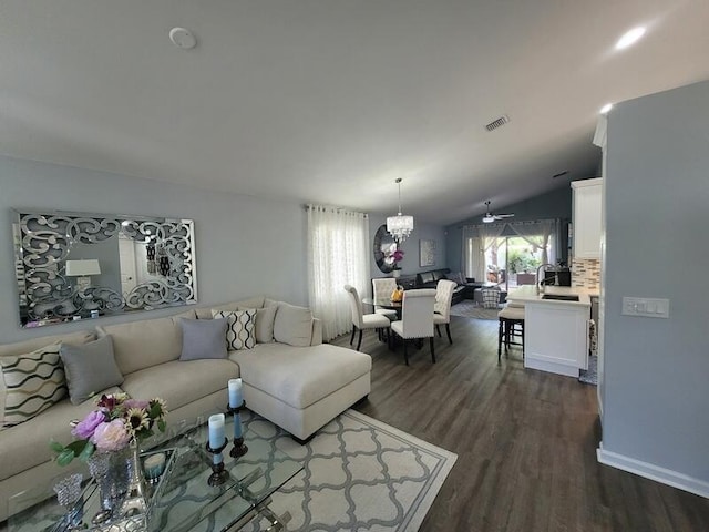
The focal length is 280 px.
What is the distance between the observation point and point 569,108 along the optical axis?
294 centimetres

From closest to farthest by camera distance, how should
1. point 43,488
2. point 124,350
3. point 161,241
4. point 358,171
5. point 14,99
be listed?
1. point 43,488
2. point 14,99
3. point 124,350
4. point 161,241
5. point 358,171

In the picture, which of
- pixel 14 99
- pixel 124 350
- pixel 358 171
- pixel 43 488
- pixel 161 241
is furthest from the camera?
pixel 358 171

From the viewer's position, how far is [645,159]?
5.85 ft

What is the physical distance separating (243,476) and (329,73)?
252 centimetres

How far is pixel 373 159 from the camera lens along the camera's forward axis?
3.35 meters

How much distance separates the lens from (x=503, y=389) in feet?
9.85

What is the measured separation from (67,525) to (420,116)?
136 inches

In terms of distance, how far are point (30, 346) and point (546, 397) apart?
458cm

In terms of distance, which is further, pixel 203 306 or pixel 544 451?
pixel 203 306

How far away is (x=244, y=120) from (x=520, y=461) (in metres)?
3.32

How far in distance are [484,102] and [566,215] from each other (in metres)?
6.59

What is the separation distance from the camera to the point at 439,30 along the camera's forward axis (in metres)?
1.66

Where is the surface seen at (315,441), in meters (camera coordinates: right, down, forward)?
(-0.32, 1.44, 2.25)

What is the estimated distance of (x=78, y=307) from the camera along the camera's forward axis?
97.1 inches

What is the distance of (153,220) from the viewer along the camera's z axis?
2.90m

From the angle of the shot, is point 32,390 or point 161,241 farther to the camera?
point 161,241

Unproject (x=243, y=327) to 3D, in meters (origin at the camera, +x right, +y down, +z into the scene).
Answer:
(-1.24, 0.68, 3.06)

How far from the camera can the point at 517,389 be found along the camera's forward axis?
2.99 metres

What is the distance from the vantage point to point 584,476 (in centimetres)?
183

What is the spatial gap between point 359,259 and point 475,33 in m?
4.07

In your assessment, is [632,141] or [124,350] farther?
[124,350]

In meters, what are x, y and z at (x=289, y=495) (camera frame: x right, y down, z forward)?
(-0.41, 1.46, 1.74)
